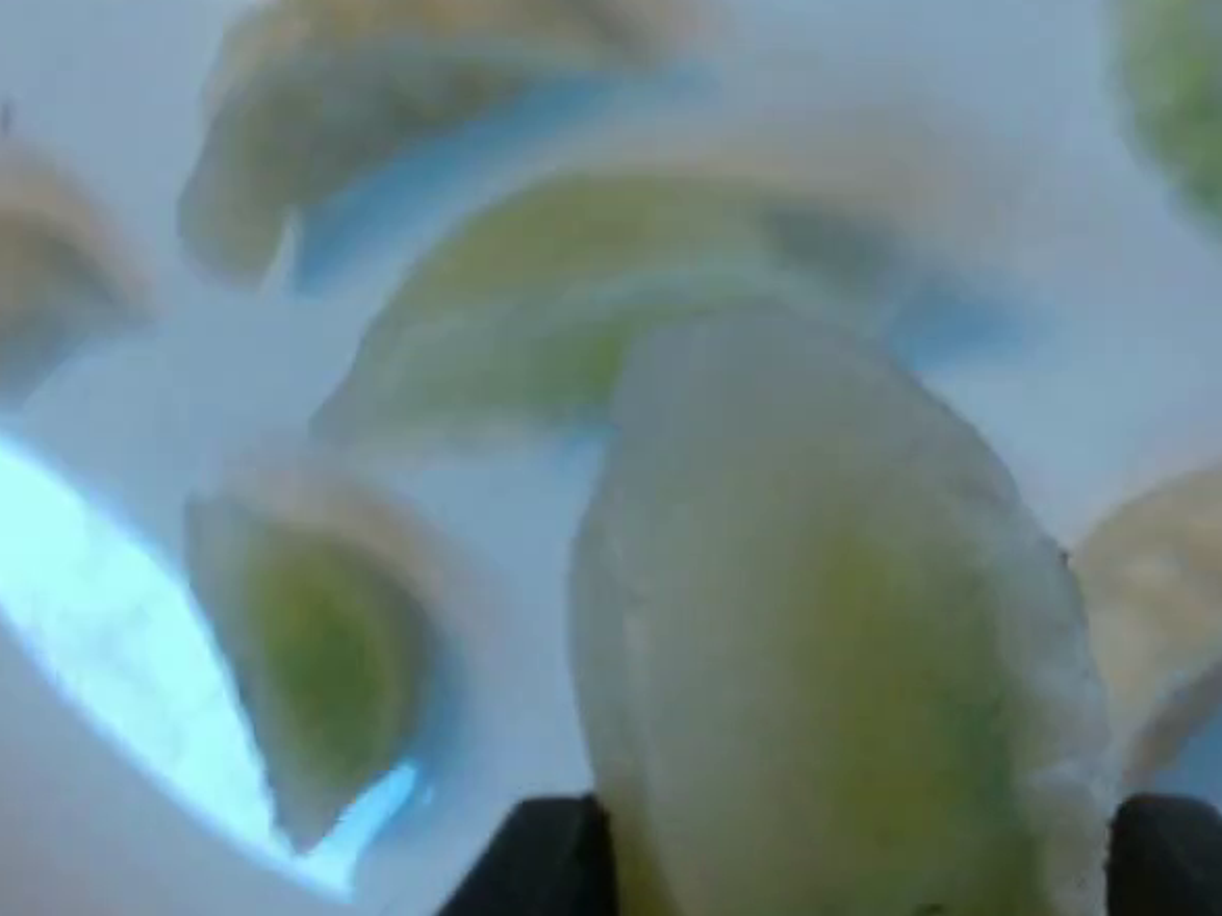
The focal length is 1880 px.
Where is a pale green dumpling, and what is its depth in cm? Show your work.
Position in the image: (602, 257)
Endpoints: (348, 375), (831, 212)
Size in the image = √((831 - 348)² + (375 - 212)²) = 510 px
Actual size ≈ 6.1 cm
Depth = focal length · actual size / size in the image = 1880 · 6.1 / 510 = 22.5 cm
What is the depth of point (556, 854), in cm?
10.4
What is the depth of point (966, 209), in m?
0.203
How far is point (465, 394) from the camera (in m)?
0.220
